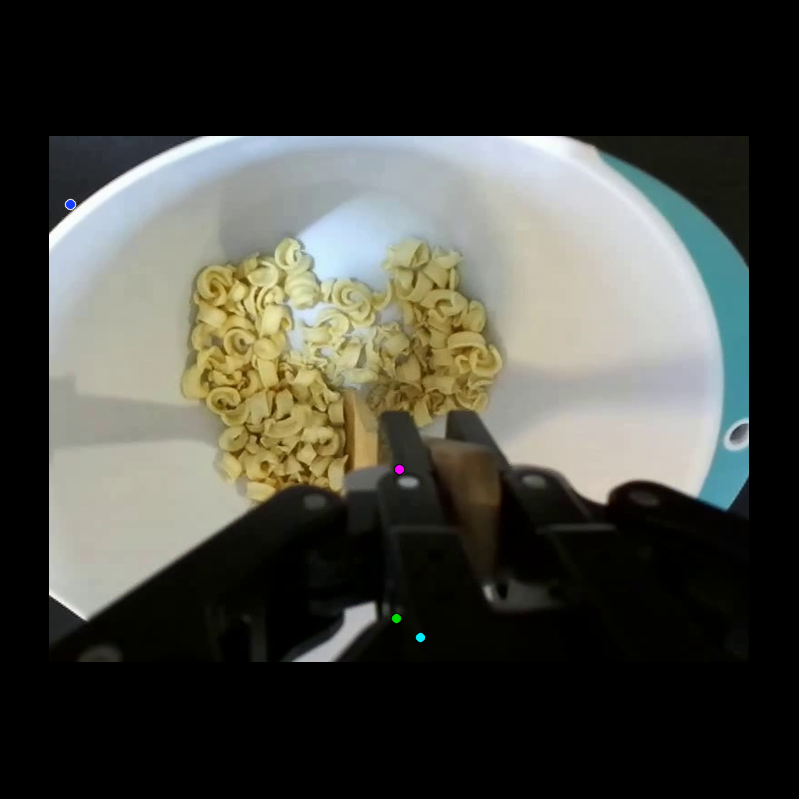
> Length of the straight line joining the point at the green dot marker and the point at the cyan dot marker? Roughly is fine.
10 millimetres.
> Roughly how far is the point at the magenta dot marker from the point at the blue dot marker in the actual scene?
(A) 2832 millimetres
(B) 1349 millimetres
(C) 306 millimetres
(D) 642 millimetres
(C)
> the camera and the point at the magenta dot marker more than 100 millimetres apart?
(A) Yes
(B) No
(A)
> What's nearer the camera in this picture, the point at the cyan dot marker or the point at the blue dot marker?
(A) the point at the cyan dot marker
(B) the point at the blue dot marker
(A)
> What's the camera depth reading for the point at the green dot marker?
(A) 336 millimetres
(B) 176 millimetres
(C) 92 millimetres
(C)
